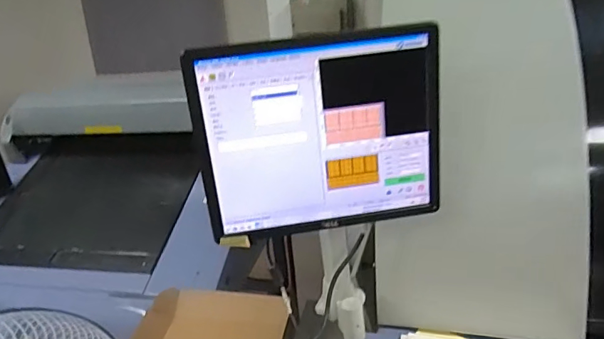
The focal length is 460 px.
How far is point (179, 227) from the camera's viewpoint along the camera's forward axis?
1.422m

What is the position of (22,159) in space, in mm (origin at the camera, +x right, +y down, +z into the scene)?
(-1125, -42, 1838)

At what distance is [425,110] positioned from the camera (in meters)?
0.697

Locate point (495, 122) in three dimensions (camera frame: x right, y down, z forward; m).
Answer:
(0.359, -0.087, 0.847)

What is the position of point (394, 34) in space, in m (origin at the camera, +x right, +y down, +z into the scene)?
(0.135, -0.197, 0.665)

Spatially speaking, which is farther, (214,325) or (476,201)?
(214,325)

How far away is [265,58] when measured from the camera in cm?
64.9

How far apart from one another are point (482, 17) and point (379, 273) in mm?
593

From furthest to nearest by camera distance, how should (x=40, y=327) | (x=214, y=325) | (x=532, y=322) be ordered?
(x=214, y=325) → (x=532, y=322) → (x=40, y=327)

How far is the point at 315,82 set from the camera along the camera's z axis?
2.177 ft

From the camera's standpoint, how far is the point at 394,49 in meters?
0.663

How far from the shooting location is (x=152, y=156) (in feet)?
6.642

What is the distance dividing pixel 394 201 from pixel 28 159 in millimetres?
1657

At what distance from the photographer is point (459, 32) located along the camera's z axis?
38.87 inches

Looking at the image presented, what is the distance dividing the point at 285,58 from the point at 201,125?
0.156m

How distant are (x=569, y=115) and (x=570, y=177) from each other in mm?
105

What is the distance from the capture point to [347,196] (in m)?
0.728

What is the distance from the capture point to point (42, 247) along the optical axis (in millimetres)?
1771

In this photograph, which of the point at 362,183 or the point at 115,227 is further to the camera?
the point at 115,227

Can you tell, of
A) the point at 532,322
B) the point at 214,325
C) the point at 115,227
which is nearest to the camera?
the point at 532,322

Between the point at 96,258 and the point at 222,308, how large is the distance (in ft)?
1.629

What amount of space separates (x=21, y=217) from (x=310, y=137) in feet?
5.062

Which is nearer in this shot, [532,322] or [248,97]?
[248,97]
